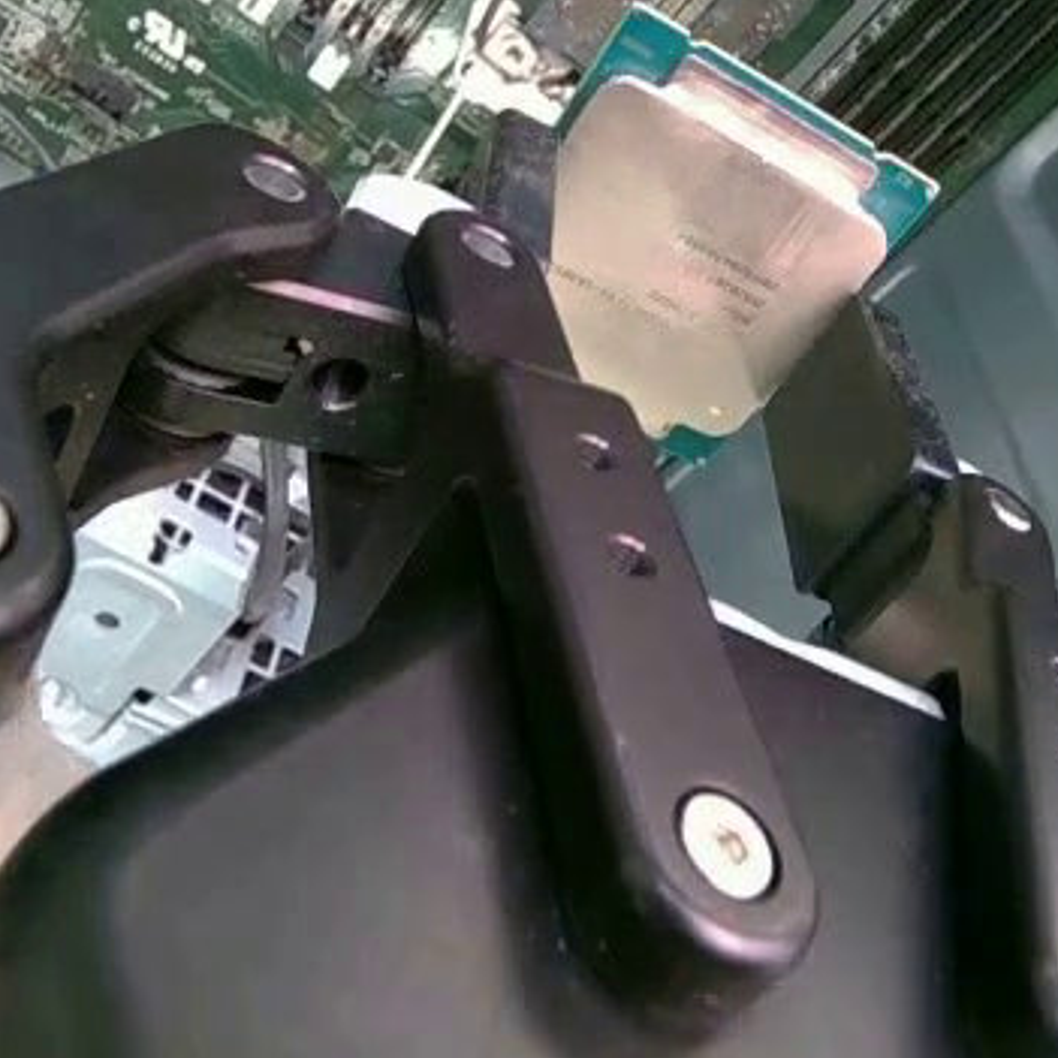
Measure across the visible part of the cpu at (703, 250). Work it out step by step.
Physical size ≈ 4.0 cm
Edge pixels: (557, 160), (823, 325)
Size in the image = sqrt((823 - 557)^2 + (325 - 160)^2) = 313 px
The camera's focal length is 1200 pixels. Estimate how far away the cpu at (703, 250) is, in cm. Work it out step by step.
Depth = focal length * physical size / size in the image = 1200 * 4.0 / 313 = 15.3 cm
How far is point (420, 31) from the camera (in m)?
0.290
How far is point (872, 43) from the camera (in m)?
0.290
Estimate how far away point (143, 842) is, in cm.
5.4
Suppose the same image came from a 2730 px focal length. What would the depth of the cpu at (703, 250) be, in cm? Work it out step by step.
Depth = focal length * physical size / size in the image = 2730 * 4.0 / 313 = 34.9 cm
